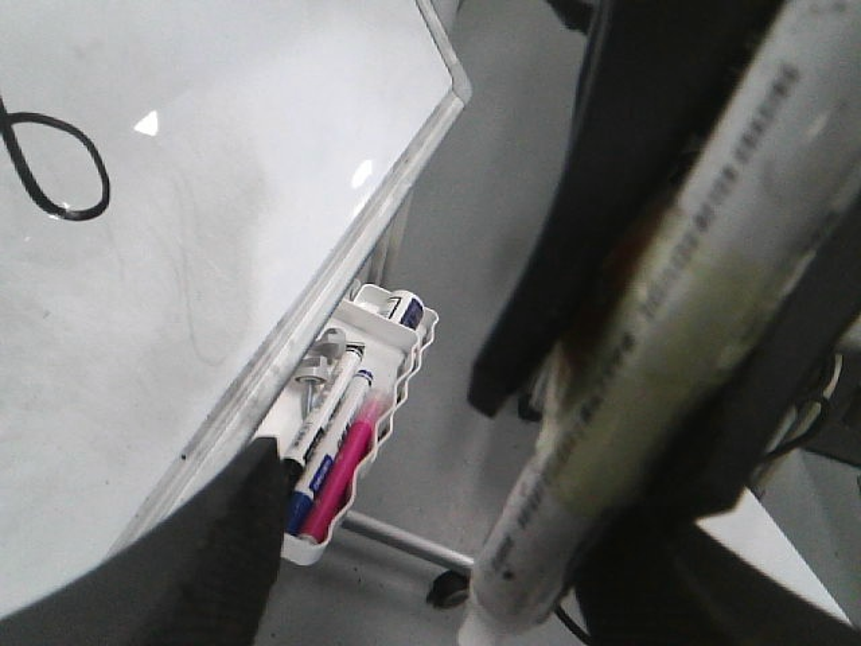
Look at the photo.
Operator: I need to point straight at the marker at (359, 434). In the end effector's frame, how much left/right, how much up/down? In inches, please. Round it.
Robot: Shift 2 in to the left and 7 in down.
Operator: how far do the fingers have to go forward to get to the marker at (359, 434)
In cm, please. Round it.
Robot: The marker at (359, 434): 32 cm.
